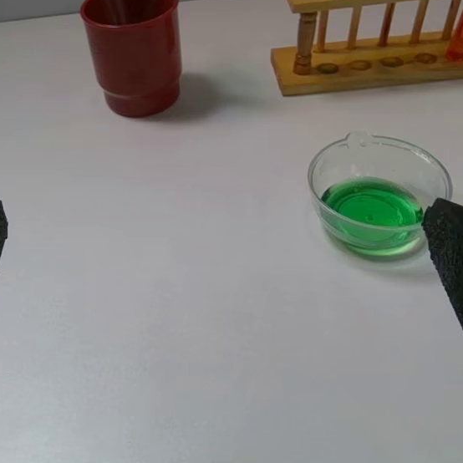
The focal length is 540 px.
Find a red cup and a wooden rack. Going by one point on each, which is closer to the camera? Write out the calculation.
Red cup: pixel (133, 46), depth ≈ 42.9 cm
Wooden rack: pixel (319, 65), depth ≈ 49.3 cm
Compare the depths: 42.9 < 49.3
Closer: red cup
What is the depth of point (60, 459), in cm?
28.6
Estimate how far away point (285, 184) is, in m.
0.410
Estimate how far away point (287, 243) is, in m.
0.370
